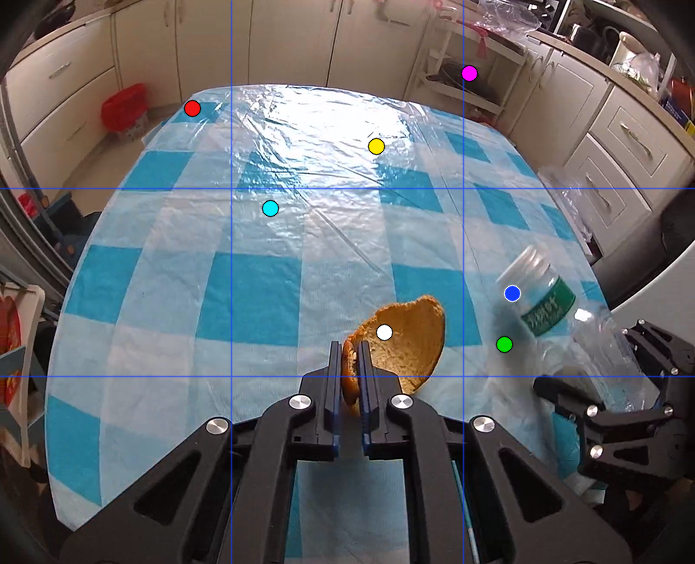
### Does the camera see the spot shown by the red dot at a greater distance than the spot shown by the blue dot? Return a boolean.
true

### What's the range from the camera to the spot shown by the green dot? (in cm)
around 14.9 centimeters

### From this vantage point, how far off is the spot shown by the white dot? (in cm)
around 12.3 centimeters

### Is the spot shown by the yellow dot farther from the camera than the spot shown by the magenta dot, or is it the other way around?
the spot shown by the magenta dot

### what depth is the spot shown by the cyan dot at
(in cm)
around 17.3 centimeters

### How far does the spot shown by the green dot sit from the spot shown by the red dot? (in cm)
around 38.6 centimeters

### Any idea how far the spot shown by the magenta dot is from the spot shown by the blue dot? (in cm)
around 116.3 centimeters

